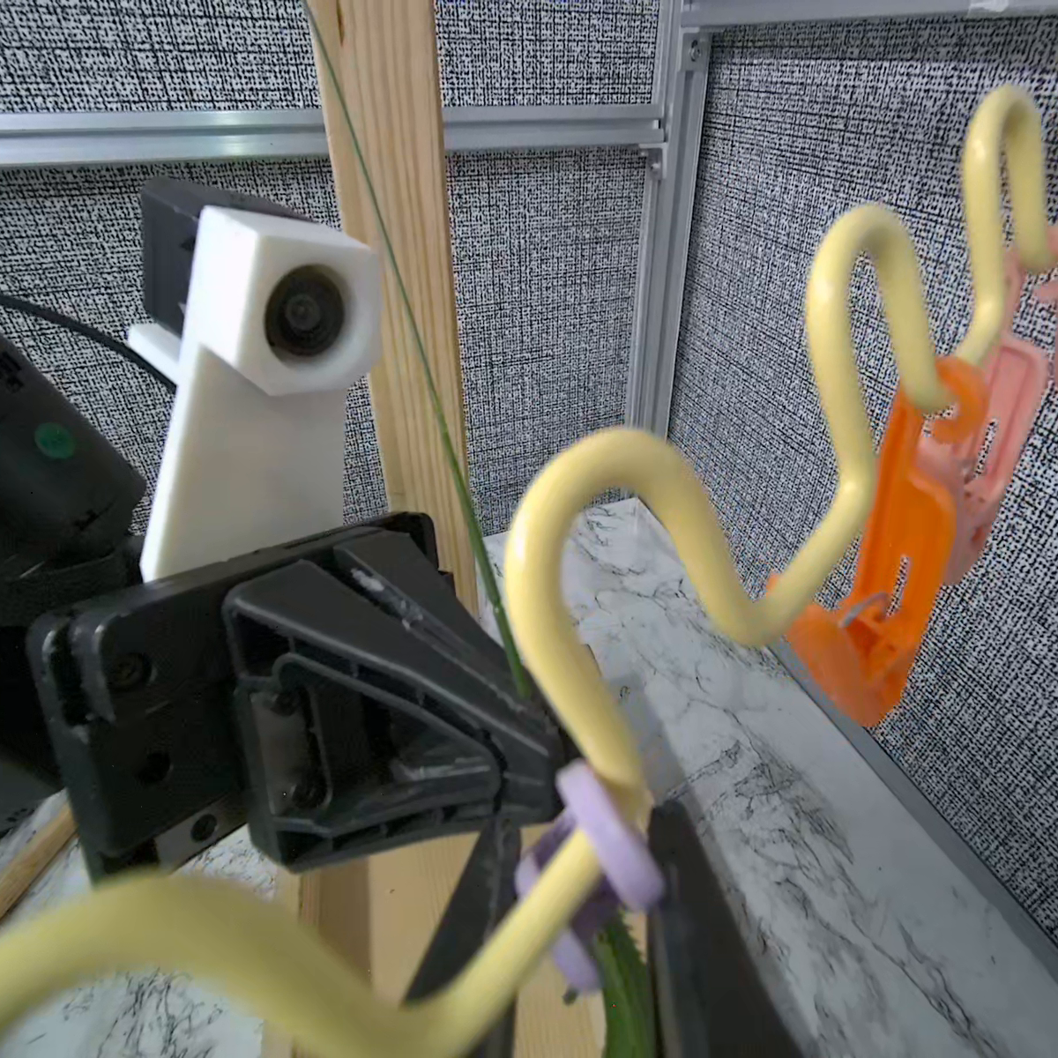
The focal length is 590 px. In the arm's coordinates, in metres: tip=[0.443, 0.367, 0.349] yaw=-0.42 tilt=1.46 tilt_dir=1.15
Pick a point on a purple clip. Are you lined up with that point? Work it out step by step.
Purple clip: at (621, 851)
Going straight down, the gripper lands at: (579, 851)
Error right in the picture ≈ 0.004 m
Error up in the picture ≈ -0.015 m
Picture right, in the arm's axes = (cos(yaw), sin(yaw)) = (cos(-0.42), sin(-0.42)) = (0.913, -0.408)
Picture up, in the arm's axes = (-sin(yaw), cos(yaw)) = (0.408, 0.913)
Move = error right * picture right + error up * picture up = 0.004 * (0.913, -0.408) + (-0.015) * (0.408, 0.913) = (-0.002, -0.015) m
New position = tip + move = (0.443, 0.367) + (-0.002, -0.015) = (0.441, 0.352) m
Length of the move = sqrt((-0.002)^2 + (-0.015)^2) = 0.015 m
Lined up (within 0.02 m)? 0.015 < 0.02, so yes
